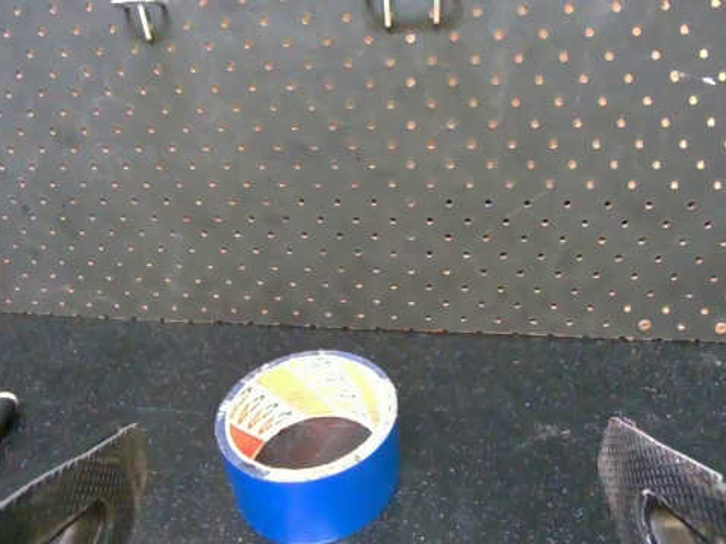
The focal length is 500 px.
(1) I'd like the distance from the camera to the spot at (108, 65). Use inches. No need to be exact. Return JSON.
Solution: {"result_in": 13}
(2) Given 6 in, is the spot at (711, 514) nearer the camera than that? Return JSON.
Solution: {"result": true}
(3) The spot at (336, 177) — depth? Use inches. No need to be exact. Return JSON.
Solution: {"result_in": 13}
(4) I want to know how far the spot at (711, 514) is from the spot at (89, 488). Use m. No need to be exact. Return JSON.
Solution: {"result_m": 0.09}
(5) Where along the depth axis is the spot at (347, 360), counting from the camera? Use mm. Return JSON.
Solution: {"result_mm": 280}
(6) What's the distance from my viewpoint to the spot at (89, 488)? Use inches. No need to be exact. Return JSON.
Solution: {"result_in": 3}
